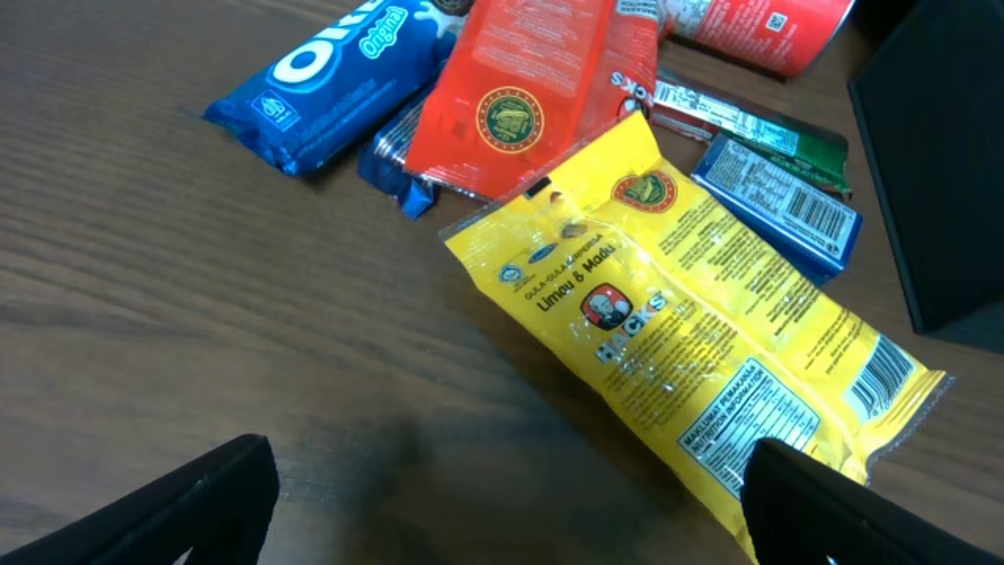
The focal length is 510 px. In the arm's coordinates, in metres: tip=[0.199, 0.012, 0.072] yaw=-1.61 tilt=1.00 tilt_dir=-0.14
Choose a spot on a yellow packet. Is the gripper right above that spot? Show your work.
Yellow packet: at (727, 360)
Where the gripper would land: (462, 515)
Error right in the picture: about 0.087 m
Error up in the picture: about 0.048 m
Picture right, in the arm's axes = (cos(yaw), sin(yaw)) = (cos(-1.61), sin(-1.61)) = (-0.039, -0.999)
Picture up, in the arm's axes = (-sin(yaw), cos(yaw)) = (0.999, -0.039)
Move = error right * picture right + error up * picture up = 0.087 * (-0.039, -0.999) + 0.048 * (0.999, -0.039) = (0.045, -0.089) m
Target = tip + move = (0.199, 0.012) + (0.045, -0.089) = (0.244, -0.077) m
Distance to move = sqrt(0.045^2 + (-0.089)^2) = 0.100 m
Lined up (within 0.02 m)? 0.100 >= 0.02, so no
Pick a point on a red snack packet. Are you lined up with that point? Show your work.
Red snack packet: at (552, 68)
Where the gripper would land: (462, 515)
Error right in the picture: about 0.027 m
Error up in the picture: about 0.174 m
Picture right, in the arm's axes = (cos(yaw), sin(yaw)) = (cos(-1.61), sin(-1.61)) = (-0.039, -0.999)
Picture up, in the arm's axes = (-sin(yaw), cos(yaw)) = (0.999, -0.039)
Move = error right * picture right + error up * picture up = 0.027 * (-0.039, -0.999) + 0.174 * (0.999, -0.039) = (0.173, -0.034) m
Target = tip + move = (0.199, 0.012) + (0.173, -0.034) = (0.372, -0.022) m
Distance to move = sqrt(0.173^2 + (-0.034)^2) = 0.176 m
Lined up (within 0.02 m)? 0.176 >= 0.02, so no
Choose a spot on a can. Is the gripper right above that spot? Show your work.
Can: at (775, 33)
Where the gripper would land: (462, 515)
Error right in the picture: about 0.156 m
Error up in the picture: about 0.239 m
Picture right, in the arm's axes = (cos(yaw), sin(yaw)) = (cos(-1.61), sin(-1.61)) = (-0.039, -0.999)
Picture up, in the arm's axes = (-sin(yaw), cos(yaw)) = (0.999, -0.039)
Move = error right * picture right + error up * picture up = 0.156 * (-0.039, -0.999) + 0.239 * (0.999, -0.039) = (0.233, -0.165) m
Target = tip + move = (0.199, 0.012) + (0.233, -0.165) = (0.432, -0.153) m
Distance to move = sqrt(0.233^2 + (-0.165)^2) = 0.286 m
Lined up (within 0.02 m)? 0.286 >= 0.02, so no
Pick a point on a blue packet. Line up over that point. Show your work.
Blue packet: at (316, 101)
Where the gripper would land: (462, 515)
Error right in the picture: about -0.070 m
Error up in the picture: about 0.149 m
Picture right, in the arm's axes = (cos(yaw), sin(yaw)) = (cos(-1.61), sin(-1.61)) = (-0.039, -0.999)
Picture up, in the arm's axes = (-sin(yaw), cos(yaw)) = (0.999, -0.039)
Move = error right * picture right + error up * picture up = -0.070 * (-0.039, -0.999) + 0.149 * (0.999, -0.039) = (0.152, 0.064) m
Target = tip + move = (0.199, 0.012) + (0.152, 0.064) = (0.351, 0.076) m
Distance to move = sqrt(0.152^2 + 0.064^2) = 0.165 m
Lined up before the move (within 0.02 m)? 0.165 >= 0.02, so no
